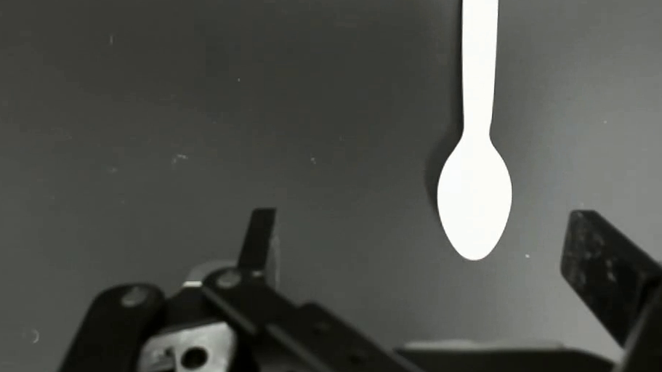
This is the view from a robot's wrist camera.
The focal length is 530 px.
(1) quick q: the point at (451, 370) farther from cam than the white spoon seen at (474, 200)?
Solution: nope
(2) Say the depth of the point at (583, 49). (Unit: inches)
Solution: 8.5 in
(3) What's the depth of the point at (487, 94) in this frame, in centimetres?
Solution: 22.2 cm
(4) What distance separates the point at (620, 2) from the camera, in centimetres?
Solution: 20.9 cm
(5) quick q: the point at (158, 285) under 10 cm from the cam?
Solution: nope
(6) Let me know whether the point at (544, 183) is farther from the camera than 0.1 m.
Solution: yep
